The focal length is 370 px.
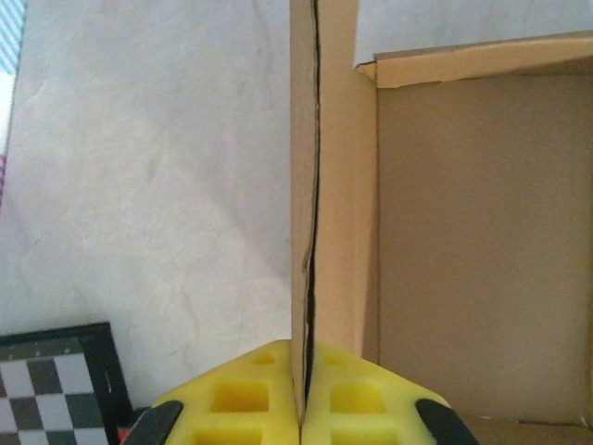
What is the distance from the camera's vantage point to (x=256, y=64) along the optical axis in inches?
12.48

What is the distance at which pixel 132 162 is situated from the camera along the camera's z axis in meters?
0.363

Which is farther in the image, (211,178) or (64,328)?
(64,328)

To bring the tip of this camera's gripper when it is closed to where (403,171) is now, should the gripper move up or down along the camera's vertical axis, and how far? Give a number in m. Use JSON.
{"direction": "up", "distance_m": 0.075}

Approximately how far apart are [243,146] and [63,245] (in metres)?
0.240

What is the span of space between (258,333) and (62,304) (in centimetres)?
23.8

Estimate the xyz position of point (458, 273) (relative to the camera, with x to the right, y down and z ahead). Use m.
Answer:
(0.126, 0.037, 0.275)

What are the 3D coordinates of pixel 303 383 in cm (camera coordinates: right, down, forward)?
(0.2, 2.9, 6.6)

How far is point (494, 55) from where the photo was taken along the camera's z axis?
0.763 feet

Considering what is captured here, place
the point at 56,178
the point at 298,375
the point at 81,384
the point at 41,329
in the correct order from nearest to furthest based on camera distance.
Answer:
1. the point at 298,375
2. the point at 81,384
3. the point at 56,178
4. the point at 41,329

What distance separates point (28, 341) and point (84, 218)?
147 mm

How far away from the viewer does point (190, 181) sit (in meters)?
0.349

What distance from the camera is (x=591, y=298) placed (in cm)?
25.8

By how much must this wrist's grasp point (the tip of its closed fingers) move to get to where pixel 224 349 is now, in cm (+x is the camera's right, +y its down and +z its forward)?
(-6.9, 9.1, 27.2)

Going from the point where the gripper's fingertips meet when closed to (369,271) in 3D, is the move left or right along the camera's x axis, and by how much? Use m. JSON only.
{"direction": "right", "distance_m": 0.057}

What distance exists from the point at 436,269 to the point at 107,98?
345mm

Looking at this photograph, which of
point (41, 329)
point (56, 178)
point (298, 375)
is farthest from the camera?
point (41, 329)

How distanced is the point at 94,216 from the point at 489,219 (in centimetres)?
37.4

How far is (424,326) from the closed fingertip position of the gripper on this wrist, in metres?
0.221

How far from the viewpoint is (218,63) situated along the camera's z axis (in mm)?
326

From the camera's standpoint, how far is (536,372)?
0.886 feet

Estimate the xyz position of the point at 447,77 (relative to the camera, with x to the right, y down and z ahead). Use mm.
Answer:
(111, -105, 259)

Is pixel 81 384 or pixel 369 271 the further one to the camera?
pixel 81 384

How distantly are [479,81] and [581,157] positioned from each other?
87 mm

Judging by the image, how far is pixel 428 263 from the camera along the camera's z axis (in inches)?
10.98

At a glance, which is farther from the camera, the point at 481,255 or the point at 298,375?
the point at 481,255

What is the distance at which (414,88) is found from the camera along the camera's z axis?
270mm
